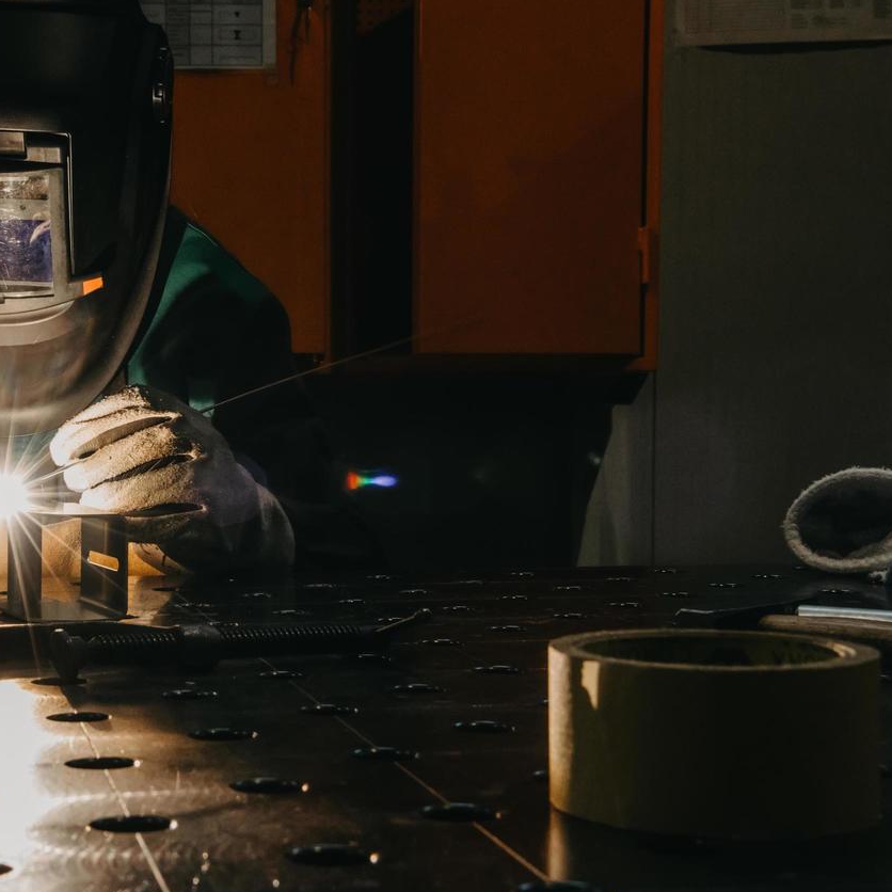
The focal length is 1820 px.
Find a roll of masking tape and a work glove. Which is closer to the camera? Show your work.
Roll of masking tape: at (713, 731), depth ≈ 67.2 cm
Work glove: at (173, 484), depth ≈ 135.8 cm
Compare the depths: 67.2 < 135.8
Answer: roll of masking tape
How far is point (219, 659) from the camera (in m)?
0.941
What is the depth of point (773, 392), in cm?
211.1
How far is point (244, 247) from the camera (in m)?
1.869
